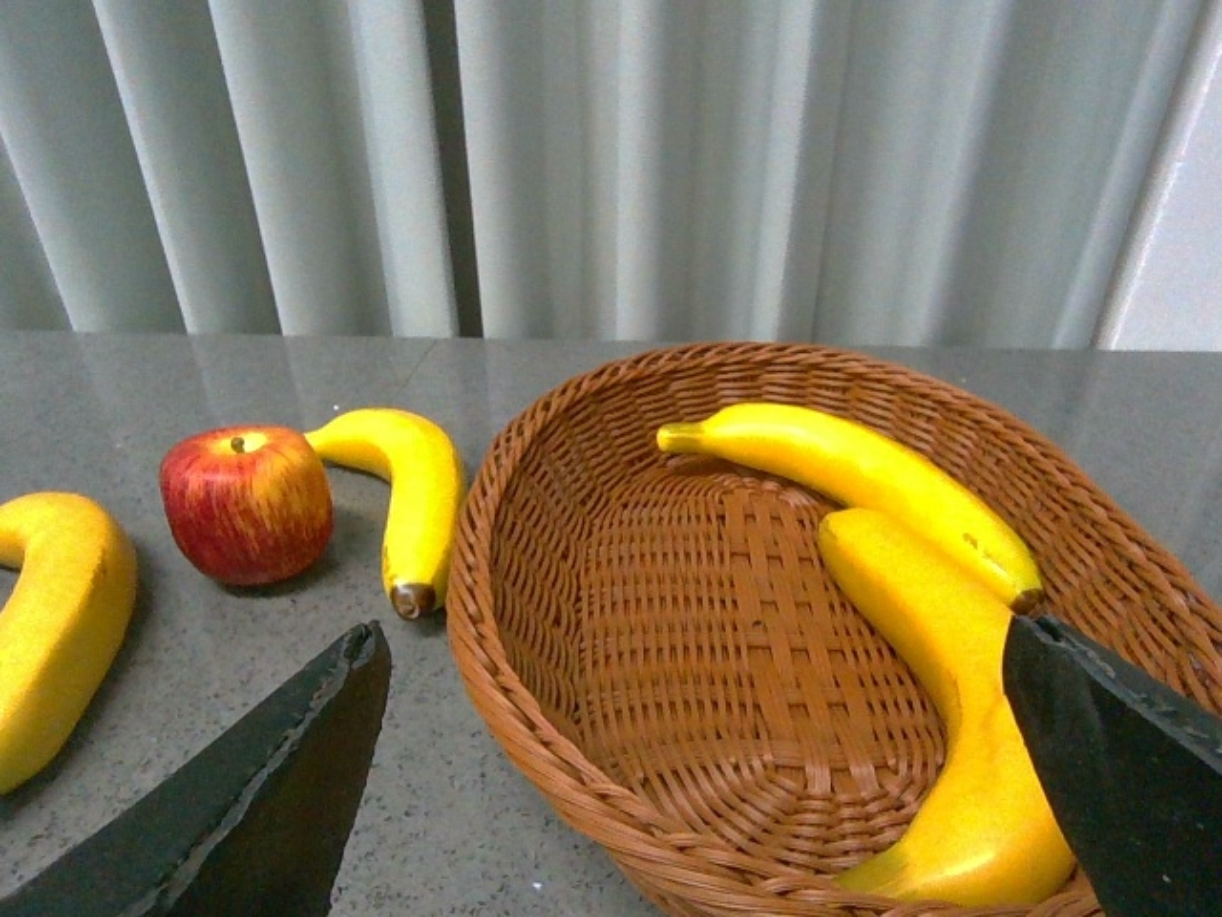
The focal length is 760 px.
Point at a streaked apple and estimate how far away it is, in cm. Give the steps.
Pixel: (243, 488)
Edges: (235, 426), (261, 584)
Apparent size = √((261 - 235)² + (584 - 426)²) = 160 px
True size ≈ 7.4 cm
Depth = focal length × true size / apparent size = 760 × 7.4 / 160 = 35.1 cm
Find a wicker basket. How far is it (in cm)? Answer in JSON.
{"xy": [663, 658], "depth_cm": 30.1}
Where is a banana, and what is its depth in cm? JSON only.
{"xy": [65, 616], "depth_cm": 29.2}
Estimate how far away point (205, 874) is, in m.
0.06
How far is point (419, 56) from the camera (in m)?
0.54
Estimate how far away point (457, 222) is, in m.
0.62
